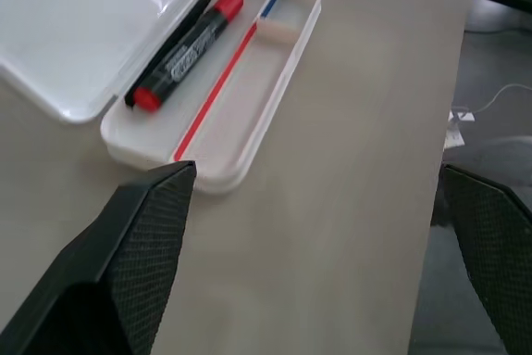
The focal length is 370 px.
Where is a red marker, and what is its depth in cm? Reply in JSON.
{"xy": [157, 86], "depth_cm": 22.0}
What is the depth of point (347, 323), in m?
0.18
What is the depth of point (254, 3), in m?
0.29
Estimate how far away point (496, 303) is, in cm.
7.5
